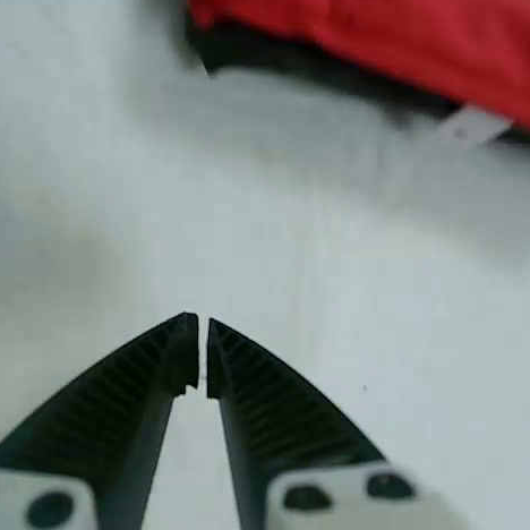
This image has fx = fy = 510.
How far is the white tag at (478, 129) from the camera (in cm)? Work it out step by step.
Real size ≈ 1.8 cm
Edges: (445, 119), (499, 136)
Apparent size = √((499 − 445)² + (136 − 119)²) = 57 px
Depth = focal length × real size / apparent size = 510 × 1.8 / 57 = 16.1 cm
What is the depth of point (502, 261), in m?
0.185
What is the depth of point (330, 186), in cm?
17.5
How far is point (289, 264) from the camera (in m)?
0.174
